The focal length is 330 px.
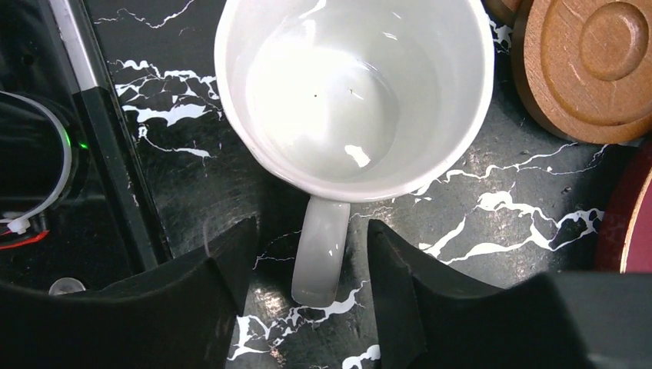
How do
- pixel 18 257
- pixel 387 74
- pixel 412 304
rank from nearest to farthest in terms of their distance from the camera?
pixel 412 304
pixel 387 74
pixel 18 257

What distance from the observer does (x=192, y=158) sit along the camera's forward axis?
7.36 inches

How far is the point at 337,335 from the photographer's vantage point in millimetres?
189

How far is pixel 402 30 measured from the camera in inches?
4.98

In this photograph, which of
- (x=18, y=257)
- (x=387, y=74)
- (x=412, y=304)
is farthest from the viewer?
(x=18, y=257)

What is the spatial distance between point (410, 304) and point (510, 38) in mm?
186

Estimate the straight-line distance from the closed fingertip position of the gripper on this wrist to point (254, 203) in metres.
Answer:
0.05

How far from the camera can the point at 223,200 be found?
187 millimetres

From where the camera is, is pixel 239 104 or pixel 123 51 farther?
pixel 123 51

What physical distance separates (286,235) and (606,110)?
0.627ft

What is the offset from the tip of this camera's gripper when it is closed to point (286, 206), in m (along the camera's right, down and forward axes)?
(-0.015, -0.007, 0.039)

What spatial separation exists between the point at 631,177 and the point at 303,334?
202 millimetres

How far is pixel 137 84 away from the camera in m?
0.19

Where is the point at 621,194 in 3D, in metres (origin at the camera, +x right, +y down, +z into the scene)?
(0.165, 0.004, 0.185)

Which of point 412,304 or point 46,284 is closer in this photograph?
point 412,304

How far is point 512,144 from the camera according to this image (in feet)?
0.64

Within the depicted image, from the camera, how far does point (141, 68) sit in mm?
186

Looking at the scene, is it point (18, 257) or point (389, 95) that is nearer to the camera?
point (389, 95)

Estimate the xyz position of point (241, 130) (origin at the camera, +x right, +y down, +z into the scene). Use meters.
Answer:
(-0.025, -0.017, 0.098)

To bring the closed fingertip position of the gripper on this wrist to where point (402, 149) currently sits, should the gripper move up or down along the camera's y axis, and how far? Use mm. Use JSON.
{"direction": "up", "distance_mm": 33}

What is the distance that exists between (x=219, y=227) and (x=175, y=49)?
104 millimetres

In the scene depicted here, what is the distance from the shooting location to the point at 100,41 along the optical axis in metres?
0.19

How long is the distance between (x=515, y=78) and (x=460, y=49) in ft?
0.32

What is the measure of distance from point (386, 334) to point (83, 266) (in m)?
0.17

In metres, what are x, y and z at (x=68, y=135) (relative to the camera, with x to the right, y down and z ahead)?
(-0.133, -0.027, 0.170)

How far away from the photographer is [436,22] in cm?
11.5

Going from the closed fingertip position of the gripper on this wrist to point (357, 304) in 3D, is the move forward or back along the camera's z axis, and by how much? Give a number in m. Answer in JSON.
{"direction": "forward", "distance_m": 0.040}
